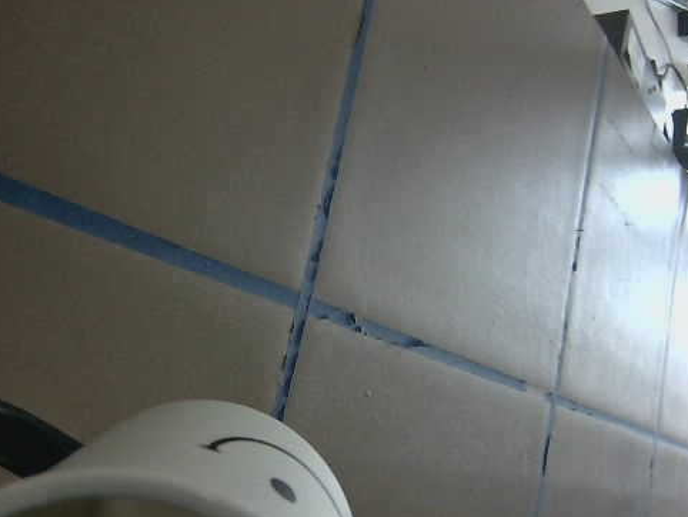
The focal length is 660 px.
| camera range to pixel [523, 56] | 0.586 m. |
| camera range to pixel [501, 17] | 0.553 m. |
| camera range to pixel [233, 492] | 0.113 m. |
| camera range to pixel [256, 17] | 0.341 m. |
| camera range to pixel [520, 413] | 0.618 m. |
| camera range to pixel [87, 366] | 0.275 m. |
